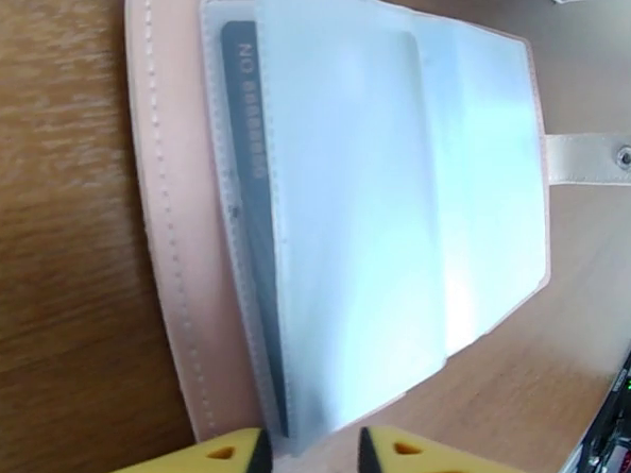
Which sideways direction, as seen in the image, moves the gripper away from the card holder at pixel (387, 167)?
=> left
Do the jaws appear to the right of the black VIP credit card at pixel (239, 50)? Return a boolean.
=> true
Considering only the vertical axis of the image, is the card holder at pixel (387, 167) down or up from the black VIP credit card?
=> down
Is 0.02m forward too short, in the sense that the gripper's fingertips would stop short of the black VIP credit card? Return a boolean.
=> true
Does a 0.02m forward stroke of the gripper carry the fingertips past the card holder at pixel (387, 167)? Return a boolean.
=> false
